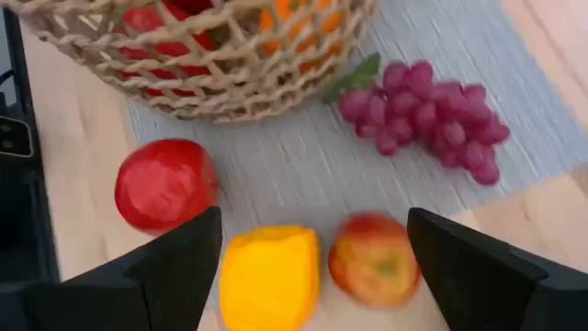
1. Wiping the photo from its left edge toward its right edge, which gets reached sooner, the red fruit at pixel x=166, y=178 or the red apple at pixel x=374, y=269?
the red fruit
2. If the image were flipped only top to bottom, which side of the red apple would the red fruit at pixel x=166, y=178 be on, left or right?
left
